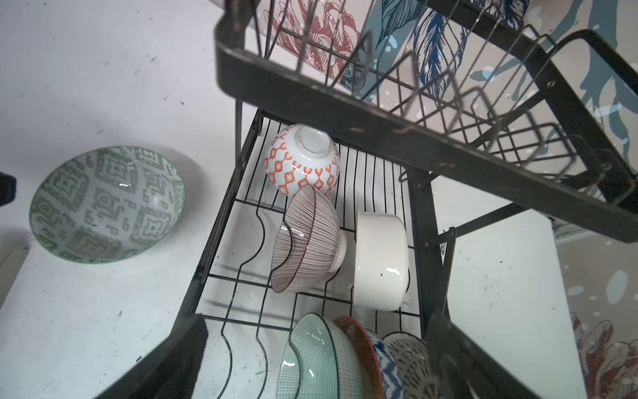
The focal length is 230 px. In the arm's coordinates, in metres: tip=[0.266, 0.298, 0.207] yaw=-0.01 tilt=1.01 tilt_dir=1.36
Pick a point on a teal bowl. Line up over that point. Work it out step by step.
Teal bowl: at (317, 359)
Going straight down, the gripper lands at: (263, 328)
Error right in the image ≈ 0.063 m
Error up in the image ≈ -0.029 m
Image right, in the arm's axes = (cos(yaw), sin(yaw)) = (cos(-0.01), sin(-0.01)) = (1.000, -0.010)
Image up, in the arm's axes = (-sin(yaw), cos(yaw)) = (0.010, 1.000)
Move = error right * image right + error up * image up = 0.063 * (1.000, -0.010) + (-0.029) * (0.010, 1.000) = (0.063, -0.030) m
Target = tip + move = (0.266, 0.298) + (0.063, -0.030) = (0.329, 0.268) m
Distance to move = sqrt(0.063^2 + (-0.030)^2) = 0.070 m
Already lined up (within 0.02 m)? 0.070 >= 0.02, so no
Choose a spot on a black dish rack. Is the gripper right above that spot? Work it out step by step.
Black dish rack: at (379, 114)
Going straight down, the gripper lands at: (263, 328)
Error right in the image ≈ 0.010 m
Error up in the image ≈ 0.066 m
Image right, in the arm's axes = (cos(yaw), sin(yaw)) = (cos(-0.01), sin(-0.01)) = (1.000, -0.010)
Image up, in the arm's axes = (-sin(yaw), cos(yaw)) = (0.010, 1.000)
Move = error right * image right + error up * image up = 0.010 * (1.000, -0.010) + 0.066 * (0.010, 1.000) = (0.011, 0.066) m
Target = tip + move = (0.266, 0.298) + (0.011, 0.066) = (0.277, 0.364) m
Distance to move = sqrt(0.011^2 + 0.066^2) = 0.067 m
Lined up (within 0.02 m)? 0.067 >= 0.02, so no
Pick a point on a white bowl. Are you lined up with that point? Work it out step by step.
White bowl: at (379, 258)
Going straight down, the gripper lands at: (263, 328)
Error right in the image ≈ 0.096 m
Error up in the image ≈ 0.056 m
Image right, in the arm's axes = (cos(yaw), sin(yaw)) = (cos(-0.01), sin(-0.01)) = (1.000, -0.010)
Image up, in the arm's axes = (-sin(yaw), cos(yaw)) = (0.010, 1.000)
Move = error right * image right + error up * image up = 0.096 * (1.000, -0.010) + 0.056 * (0.010, 1.000) = (0.097, 0.055) m
Target = tip + move = (0.266, 0.298) + (0.097, 0.055) = (0.363, 0.353) m
Distance to move = sqrt(0.097^2 + 0.055^2) = 0.112 m
Lined up (within 0.02 m)? 0.112 >= 0.02, so no
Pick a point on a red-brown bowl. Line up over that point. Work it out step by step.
Red-brown bowl: at (359, 348)
Going straight down, the gripper lands at: (263, 328)
Error right in the image ≈ 0.074 m
Error up in the image ≈ -0.015 m
Image right, in the arm's axes = (cos(yaw), sin(yaw)) = (cos(-0.01), sin(-0.01)) = (1.000, -0.010)
Image up, in the arm's axes = (-sin(yaw), cos(yaw)) = (0.010, 1.000)
Move = error right * image right + error up * image up = 0.074 * (1.000, -0.010) + (-0.015) * (0.010, 1.000) = (0.074, -0.016) m
Target = tip + move = (0.266, 0.298) + (0.074, -0.016) = (0.340, 0.282) m
Distance to move = sqrt(0.074^2 + (-0.016)^2) = 0.076 m
Already lined up (within 0.02 m)? 0.076 >= 0.02, so no
